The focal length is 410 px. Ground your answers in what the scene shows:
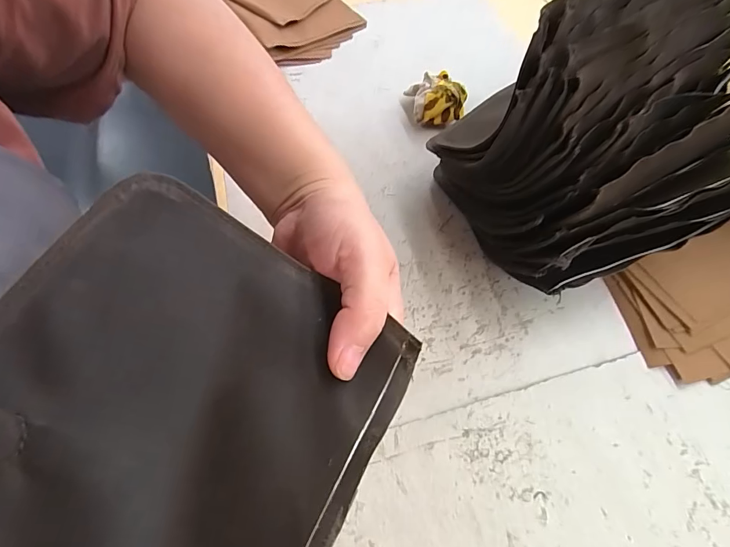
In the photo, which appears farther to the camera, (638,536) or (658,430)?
(658,430)

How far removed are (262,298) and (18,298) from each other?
0.281ft

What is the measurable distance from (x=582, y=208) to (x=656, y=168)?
73mm

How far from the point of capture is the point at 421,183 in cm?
38.7

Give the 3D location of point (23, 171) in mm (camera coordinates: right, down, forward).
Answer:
(-161, -48, 192)

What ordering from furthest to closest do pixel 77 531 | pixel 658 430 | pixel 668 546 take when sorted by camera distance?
pixel 658 430 → pixel 668 546 → pixel 77 531

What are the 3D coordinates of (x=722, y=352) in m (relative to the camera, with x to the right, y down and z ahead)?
(0.256, 0.056, 0.291)

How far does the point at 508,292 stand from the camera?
327 millimetres

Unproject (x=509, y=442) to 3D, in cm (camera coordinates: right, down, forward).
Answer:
(9.6, 11.3, 27.0)

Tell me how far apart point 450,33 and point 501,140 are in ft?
0.98

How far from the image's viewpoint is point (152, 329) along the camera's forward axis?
0.540 ft

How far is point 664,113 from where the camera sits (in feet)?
0.93

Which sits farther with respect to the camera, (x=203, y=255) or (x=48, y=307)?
(x=203, y=255)

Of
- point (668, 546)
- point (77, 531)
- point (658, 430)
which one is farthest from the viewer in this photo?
point (658, 430)

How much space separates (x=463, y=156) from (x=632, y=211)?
0.12 m

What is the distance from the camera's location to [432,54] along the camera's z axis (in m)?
0.50

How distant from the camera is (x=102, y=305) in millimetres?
156

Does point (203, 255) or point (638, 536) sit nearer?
point (203, 255)

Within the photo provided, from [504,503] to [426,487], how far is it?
1.92 inches

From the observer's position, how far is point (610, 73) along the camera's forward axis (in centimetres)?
25.9

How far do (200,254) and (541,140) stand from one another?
0.21m

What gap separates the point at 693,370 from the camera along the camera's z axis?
0.950 feet

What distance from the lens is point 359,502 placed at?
0.25 meters
